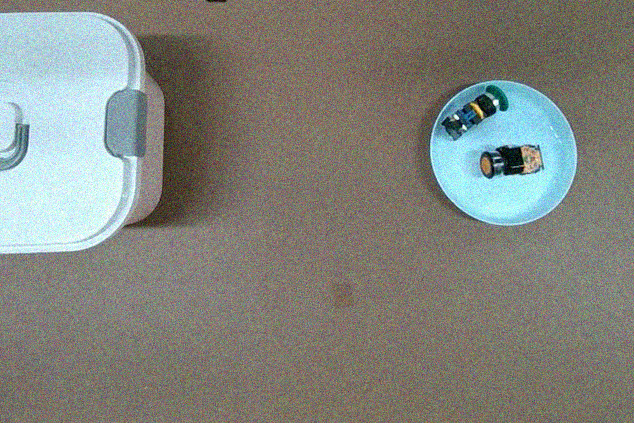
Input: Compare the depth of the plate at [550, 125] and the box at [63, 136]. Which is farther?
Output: plate
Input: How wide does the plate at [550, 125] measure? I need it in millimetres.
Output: 188
